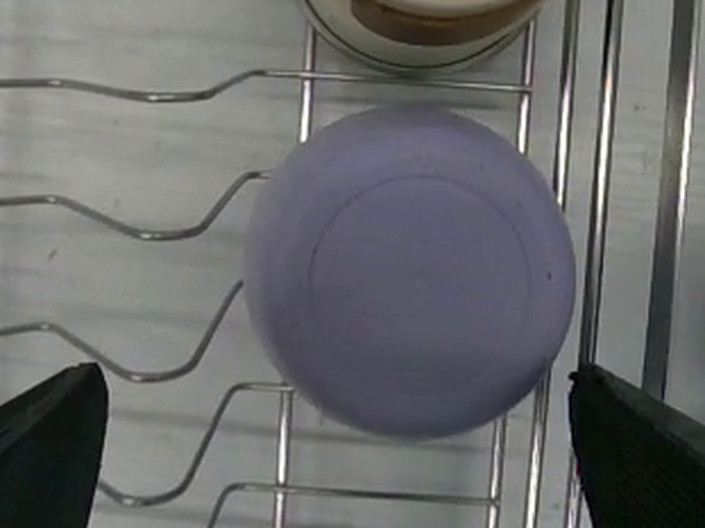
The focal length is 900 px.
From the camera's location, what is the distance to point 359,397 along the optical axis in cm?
15.0

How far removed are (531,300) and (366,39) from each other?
10.1 centimetres

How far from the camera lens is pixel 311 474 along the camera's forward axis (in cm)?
28.5

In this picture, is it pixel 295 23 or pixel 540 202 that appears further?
pixel 295 23

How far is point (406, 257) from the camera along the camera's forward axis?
14.7 cm

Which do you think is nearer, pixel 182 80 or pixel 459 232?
pixel 459 232

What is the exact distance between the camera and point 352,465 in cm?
28.4

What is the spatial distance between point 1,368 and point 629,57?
0.223 metres

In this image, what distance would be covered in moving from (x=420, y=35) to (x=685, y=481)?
124 millimetres

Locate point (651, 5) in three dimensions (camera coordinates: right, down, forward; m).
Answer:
(0.092, -0.079, 0.273)

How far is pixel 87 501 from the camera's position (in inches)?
5.64

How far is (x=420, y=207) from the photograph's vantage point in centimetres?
14.6

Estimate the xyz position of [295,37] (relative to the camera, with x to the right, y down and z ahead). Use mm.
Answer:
(-18, -71, 279)

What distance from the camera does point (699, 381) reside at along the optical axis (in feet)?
0.908

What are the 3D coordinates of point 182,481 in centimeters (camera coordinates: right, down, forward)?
(-5.5, 7.0, 28.7)

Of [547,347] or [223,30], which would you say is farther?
[223,30]

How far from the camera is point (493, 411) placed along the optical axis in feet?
0.495

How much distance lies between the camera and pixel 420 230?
146mm

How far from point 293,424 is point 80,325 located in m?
0.076

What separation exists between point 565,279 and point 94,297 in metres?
0.182

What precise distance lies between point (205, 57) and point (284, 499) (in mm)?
143
